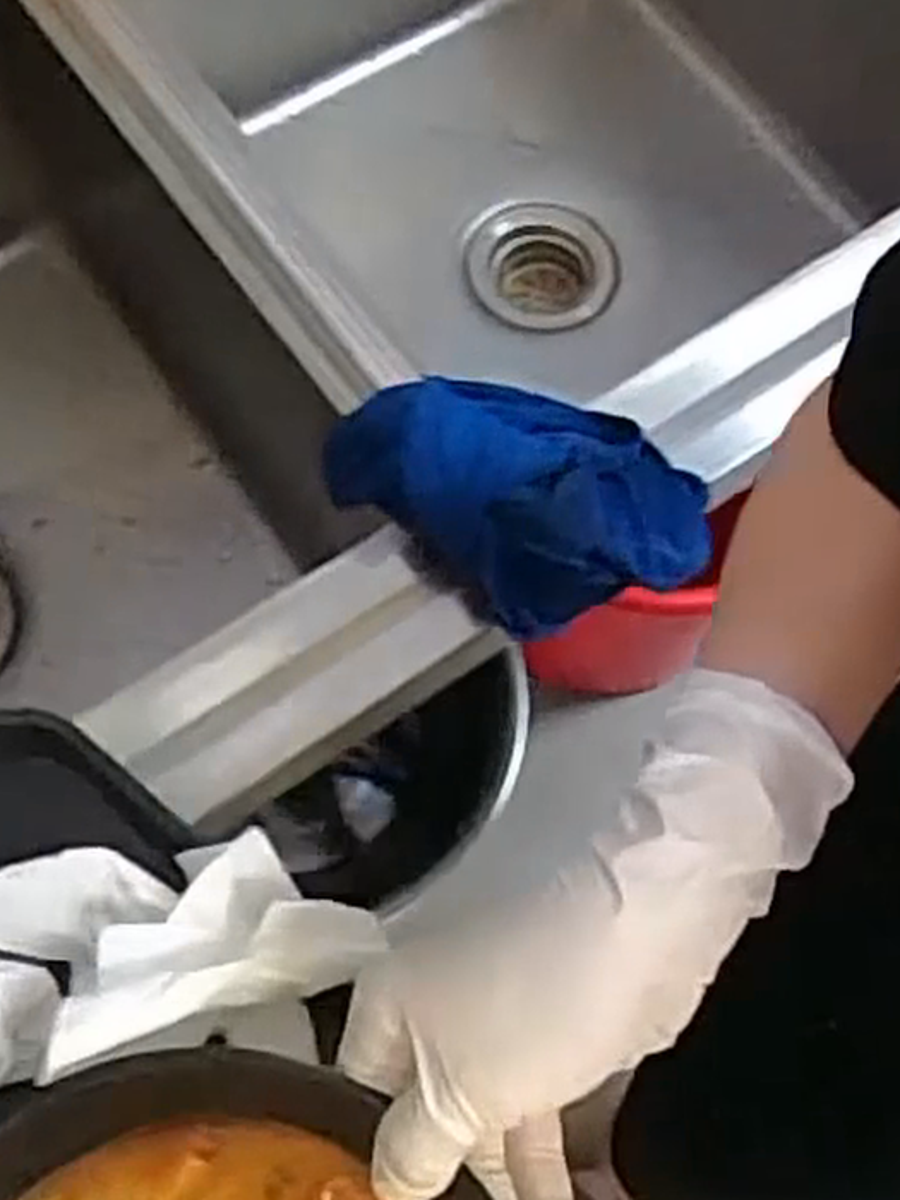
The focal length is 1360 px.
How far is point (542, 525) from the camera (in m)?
0.587
